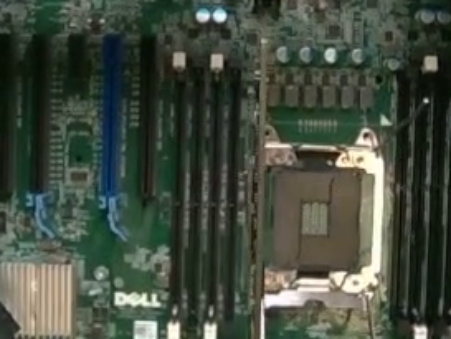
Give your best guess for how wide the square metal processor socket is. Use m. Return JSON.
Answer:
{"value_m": 0.050}
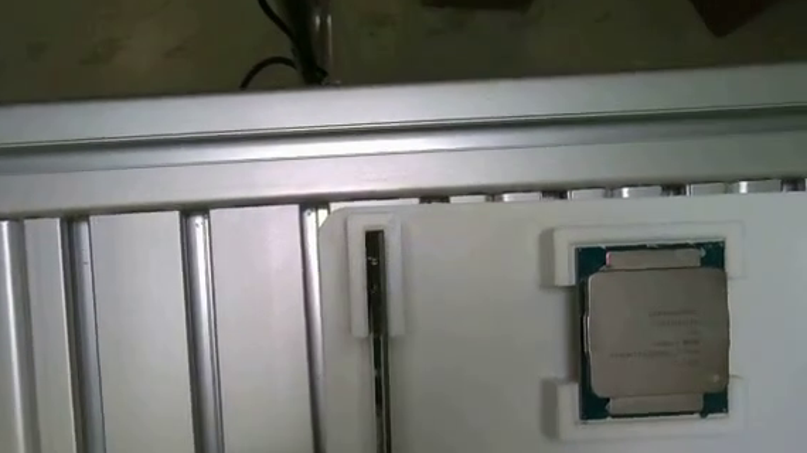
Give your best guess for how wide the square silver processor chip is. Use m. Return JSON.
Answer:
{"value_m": 0.042}
